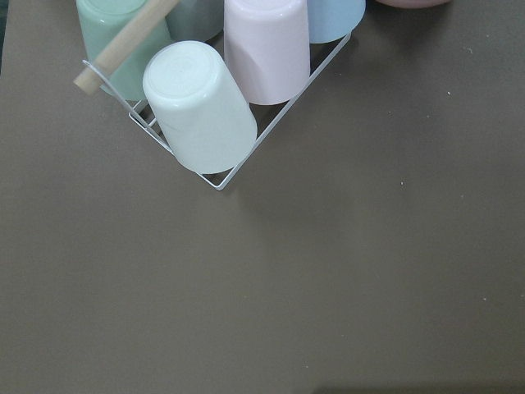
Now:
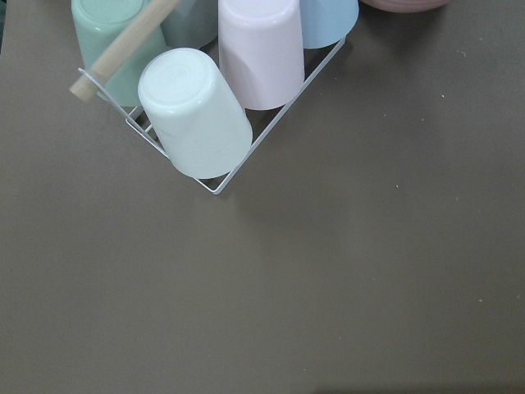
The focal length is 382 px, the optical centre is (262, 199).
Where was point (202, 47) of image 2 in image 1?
[207, 40]
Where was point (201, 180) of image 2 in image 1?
[204, 176]
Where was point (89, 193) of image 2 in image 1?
[91, 187]
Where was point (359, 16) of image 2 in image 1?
[366, 11]
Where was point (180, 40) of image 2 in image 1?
[184, 33]
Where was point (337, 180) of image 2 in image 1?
[341, 177]
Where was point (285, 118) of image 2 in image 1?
[290, 113]
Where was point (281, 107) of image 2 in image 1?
[286, 102]
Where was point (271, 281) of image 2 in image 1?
[274, 278]
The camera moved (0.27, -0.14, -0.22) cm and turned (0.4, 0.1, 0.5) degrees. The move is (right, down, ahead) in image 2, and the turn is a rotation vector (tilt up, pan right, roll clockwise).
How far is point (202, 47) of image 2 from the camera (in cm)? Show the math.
Same point in image 1: (207, 40)
Lens distortion: small
With the camera's turn undone = (207, 40) rotated by (-0.4, -0.1, -0.5) degrees = (205, 44)
Disparity in x = 205 - 202 = 3 px, too small to triangulate
Depth by eye ≈ 36.2 cm
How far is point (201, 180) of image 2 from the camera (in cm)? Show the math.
Same point in image 1: (204, 176)
Lens distortion: small
With the camera's turn undone = (204, 176) rotated by (-0.4, -0.1, -0.5) degrees = (203, 179)
Disparity in x = 203 - 201 = 2 px, too small to triangulate
Depth by eye ≈ 40.7 cm
